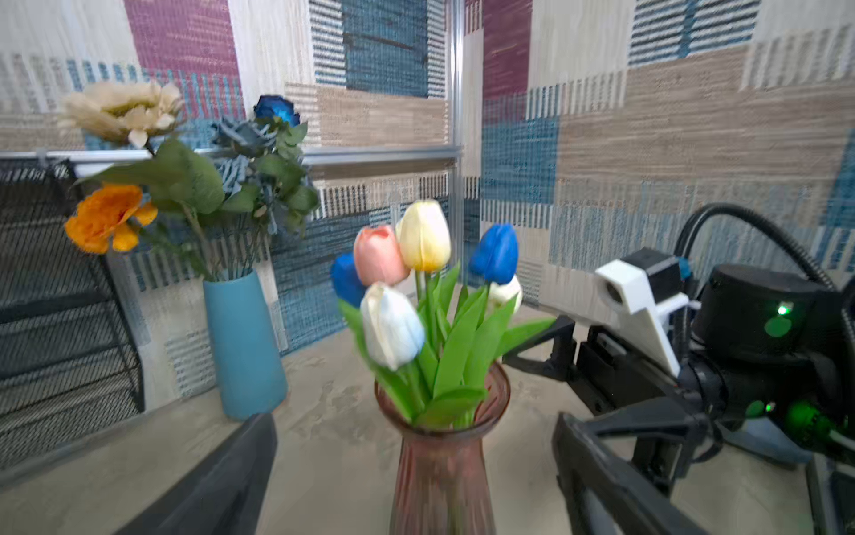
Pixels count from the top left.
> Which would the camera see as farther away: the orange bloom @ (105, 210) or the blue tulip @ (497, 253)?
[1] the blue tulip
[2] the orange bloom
[2] the orange bloom
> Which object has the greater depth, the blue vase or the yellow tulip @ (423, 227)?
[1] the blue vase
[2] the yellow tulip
[1] the blue vase
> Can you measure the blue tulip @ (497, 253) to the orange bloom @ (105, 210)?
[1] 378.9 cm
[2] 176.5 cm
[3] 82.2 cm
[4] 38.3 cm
[4] 38.3 cm
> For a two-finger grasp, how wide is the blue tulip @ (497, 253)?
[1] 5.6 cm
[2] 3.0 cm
[2] 3.0 cm
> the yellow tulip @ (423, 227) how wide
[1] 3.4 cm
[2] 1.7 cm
[1] 3.4 cm
